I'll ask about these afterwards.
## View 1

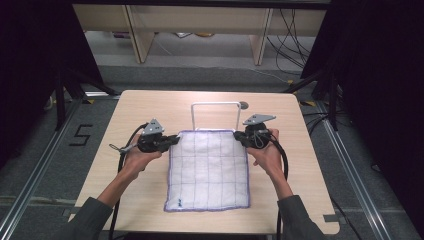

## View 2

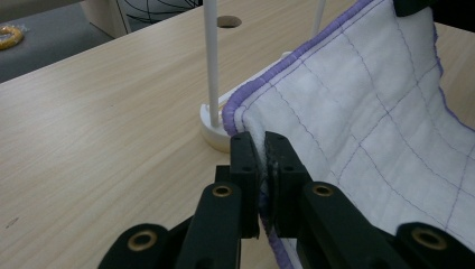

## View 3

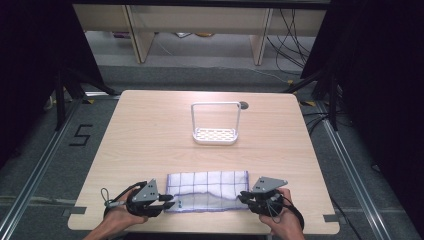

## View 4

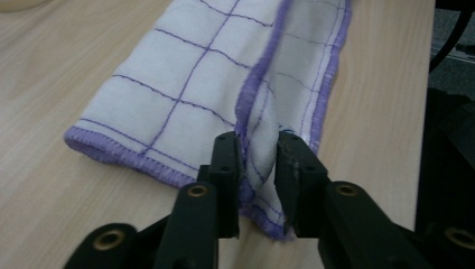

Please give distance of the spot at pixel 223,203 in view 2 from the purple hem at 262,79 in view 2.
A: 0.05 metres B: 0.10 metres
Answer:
B
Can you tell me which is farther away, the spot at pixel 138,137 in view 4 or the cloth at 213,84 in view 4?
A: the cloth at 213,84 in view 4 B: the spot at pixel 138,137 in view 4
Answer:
A
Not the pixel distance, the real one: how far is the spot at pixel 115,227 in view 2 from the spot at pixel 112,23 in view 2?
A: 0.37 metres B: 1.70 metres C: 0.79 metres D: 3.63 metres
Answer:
B
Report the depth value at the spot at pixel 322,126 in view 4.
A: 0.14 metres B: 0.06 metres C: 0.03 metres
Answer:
A
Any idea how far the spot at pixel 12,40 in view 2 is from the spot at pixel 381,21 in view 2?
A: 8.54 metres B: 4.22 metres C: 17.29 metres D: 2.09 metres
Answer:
D
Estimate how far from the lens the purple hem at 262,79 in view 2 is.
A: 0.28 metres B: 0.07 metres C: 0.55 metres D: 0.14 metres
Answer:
D
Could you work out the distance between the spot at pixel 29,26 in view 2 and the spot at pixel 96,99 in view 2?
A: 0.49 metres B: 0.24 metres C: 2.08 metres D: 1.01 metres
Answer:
C
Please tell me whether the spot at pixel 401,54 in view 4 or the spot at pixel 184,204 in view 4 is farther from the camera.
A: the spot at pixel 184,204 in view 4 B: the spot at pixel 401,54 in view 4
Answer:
B
